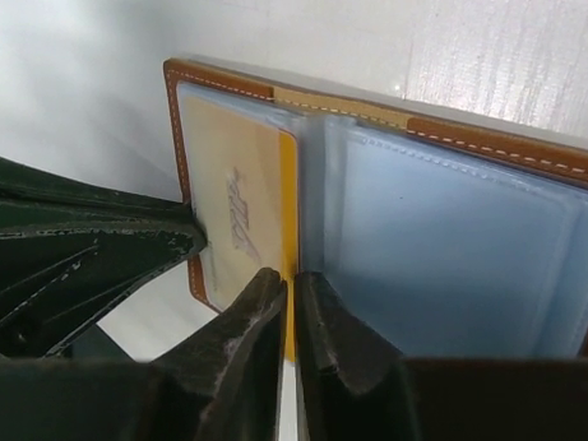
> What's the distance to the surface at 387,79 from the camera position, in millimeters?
121 mm.
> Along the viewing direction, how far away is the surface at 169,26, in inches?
6.7 in.
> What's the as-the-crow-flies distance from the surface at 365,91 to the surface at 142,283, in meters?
0.110 m.
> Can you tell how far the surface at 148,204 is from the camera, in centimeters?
18.3 cm.
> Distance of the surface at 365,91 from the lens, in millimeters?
126 mm.
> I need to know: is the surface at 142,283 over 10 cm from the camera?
Yes.
